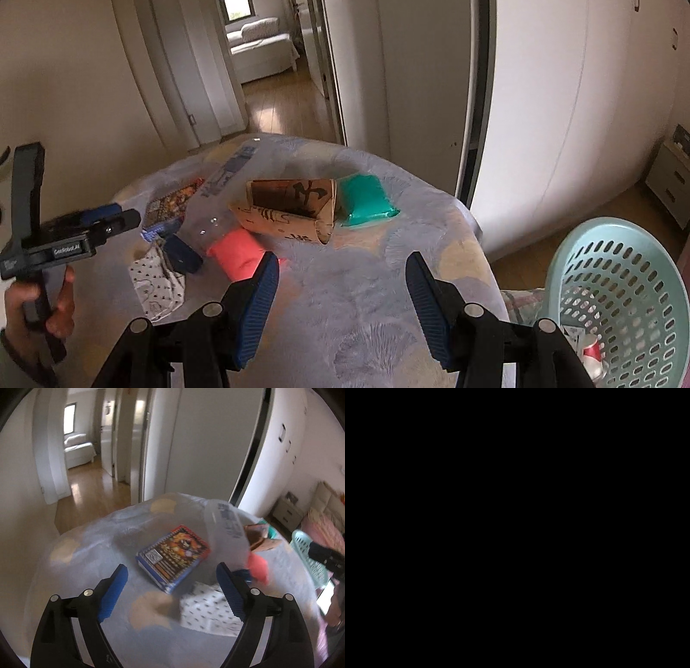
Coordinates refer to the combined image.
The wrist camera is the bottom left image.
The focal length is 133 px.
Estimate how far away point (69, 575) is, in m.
0.134
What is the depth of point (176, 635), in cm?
11.4
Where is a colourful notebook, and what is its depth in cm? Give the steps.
Pixel: (175, 556)
Edge pixels: (157, 542), (190, 572)
Span in the image = sqrt((190 - 157)**2 + (572 - 542)**2) = 45 px
Real span ~ 6.0 cm
Depth = focal length * real span / span in the image = 133 * 6.0 / 45 = 17.7 cm
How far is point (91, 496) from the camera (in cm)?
160.0
